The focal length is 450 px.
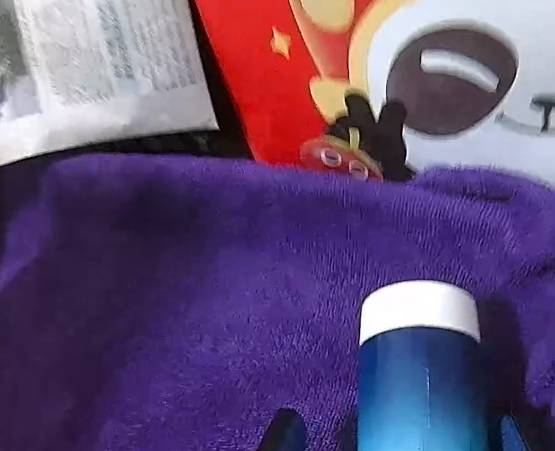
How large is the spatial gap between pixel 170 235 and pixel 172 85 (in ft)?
0.206

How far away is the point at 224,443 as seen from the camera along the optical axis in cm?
13.5

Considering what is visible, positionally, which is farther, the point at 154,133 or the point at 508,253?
the point at 154,133

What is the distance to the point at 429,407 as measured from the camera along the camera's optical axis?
93 mm

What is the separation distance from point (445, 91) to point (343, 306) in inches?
3.11

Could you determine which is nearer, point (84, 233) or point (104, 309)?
point (104, 309)

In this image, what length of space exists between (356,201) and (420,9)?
0.065 m

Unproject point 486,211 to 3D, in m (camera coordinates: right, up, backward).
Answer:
(0.062, 0.006, -0.123)

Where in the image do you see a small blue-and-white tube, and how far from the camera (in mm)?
(420, 423), 91 mm

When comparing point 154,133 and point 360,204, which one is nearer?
point 360,204

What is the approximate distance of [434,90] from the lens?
12.1cm

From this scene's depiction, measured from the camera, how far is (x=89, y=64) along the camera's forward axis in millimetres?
170

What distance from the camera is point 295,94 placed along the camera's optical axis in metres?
0.149

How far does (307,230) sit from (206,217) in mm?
45

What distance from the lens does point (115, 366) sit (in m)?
0.167

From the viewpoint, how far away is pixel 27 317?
0.202 m

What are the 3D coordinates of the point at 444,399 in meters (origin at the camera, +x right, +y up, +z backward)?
(0.038, -0.041, -0.093)

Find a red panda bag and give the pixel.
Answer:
(539, 32)

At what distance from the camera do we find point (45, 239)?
0.228m
